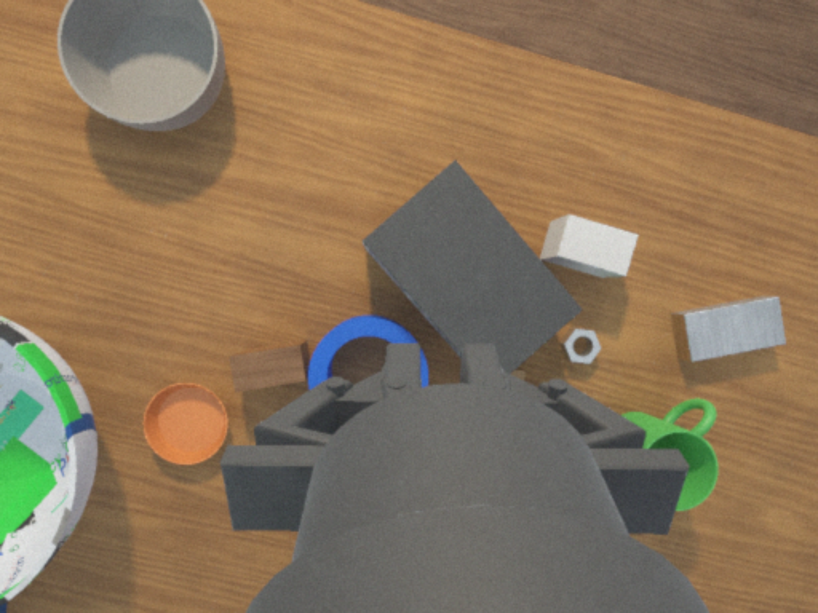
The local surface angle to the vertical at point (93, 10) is 8 degrees.
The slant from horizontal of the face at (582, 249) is 0 degrees.
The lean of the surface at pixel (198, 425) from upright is 90 degrees.
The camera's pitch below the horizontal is 86 degrees.
